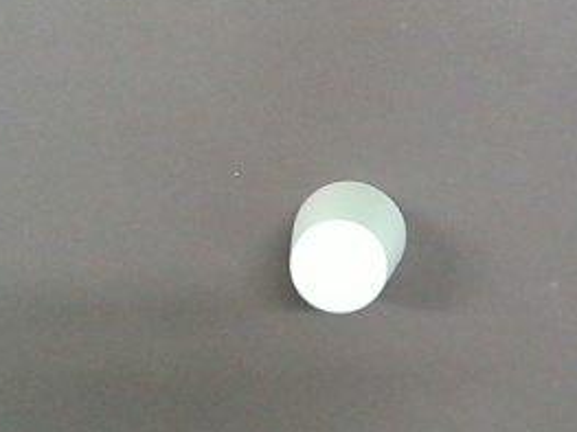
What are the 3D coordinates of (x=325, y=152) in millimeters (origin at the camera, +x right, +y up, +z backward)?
(26, 43, -570)

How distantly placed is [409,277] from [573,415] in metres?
0.15

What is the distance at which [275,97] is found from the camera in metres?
0.57

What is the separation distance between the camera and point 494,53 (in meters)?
0.54

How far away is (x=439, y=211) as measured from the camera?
56.7 cm

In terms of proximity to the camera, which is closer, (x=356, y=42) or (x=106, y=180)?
(x=356, y=42)

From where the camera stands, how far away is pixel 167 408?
62.2cm

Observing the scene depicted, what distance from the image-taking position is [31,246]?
0.61 m

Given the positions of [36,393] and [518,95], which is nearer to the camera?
[518,95]

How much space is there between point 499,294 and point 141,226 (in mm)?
249

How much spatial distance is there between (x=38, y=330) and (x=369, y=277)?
0.27 meters

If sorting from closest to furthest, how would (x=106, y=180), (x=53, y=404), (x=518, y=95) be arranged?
(x=518, y=95), (x=106, y=180), (x=53, y=404)

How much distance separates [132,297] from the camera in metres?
0.61

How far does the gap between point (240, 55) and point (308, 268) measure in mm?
163

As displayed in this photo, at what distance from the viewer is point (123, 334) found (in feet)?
2.02

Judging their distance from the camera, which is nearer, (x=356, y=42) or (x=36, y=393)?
(x=356, y=42)

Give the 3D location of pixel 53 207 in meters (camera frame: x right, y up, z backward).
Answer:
(-0.159, 0.006, -0.604)

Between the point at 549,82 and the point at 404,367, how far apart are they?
0.22 meters

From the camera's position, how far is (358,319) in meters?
0.59

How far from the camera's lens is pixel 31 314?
622 millimetres

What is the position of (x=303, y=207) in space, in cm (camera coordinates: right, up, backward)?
(1.1, 0.6, -57.0)

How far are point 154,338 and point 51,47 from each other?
0.21 m

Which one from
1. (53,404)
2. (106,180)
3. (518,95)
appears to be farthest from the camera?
(53,404)
